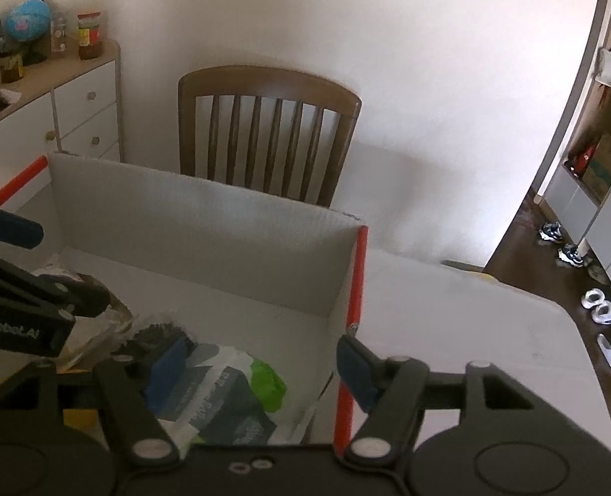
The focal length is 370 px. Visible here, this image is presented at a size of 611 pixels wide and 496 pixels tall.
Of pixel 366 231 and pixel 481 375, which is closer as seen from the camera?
pixel 481 375

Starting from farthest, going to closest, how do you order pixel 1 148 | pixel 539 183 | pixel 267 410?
1. pixel 539 183
2. pixel 1 148
3. pixel 267 410

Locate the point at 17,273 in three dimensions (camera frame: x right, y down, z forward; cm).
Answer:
(-11.0, 1.0, 11.1)

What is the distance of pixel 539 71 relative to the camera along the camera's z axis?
0.795 m

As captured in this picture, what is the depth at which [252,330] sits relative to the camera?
0.302 metres

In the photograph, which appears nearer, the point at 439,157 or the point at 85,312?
the point at 85,312

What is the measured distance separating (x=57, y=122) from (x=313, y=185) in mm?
704

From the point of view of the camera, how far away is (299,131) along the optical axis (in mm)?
964

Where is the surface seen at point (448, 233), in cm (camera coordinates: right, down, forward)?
(48.1, -4.9, 117.5)

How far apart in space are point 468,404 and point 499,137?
1085mm

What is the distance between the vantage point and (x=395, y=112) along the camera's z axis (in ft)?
3.097

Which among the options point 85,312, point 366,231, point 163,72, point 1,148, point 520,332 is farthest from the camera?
point 163,72

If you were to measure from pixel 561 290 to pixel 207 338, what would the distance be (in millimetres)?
2252

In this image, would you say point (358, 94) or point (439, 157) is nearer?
point (358, 94)

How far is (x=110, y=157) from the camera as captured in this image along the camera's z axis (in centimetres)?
98.5

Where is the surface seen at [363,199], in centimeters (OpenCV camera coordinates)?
(18.1, -15.0, 112.9)

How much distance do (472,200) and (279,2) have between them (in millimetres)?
804

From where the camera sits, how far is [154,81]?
0.925m

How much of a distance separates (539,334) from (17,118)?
3.064 ft

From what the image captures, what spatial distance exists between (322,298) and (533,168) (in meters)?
1.018

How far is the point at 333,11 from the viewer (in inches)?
30.92

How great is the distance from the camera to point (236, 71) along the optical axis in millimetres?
822

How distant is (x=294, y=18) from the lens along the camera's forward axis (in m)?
0.805
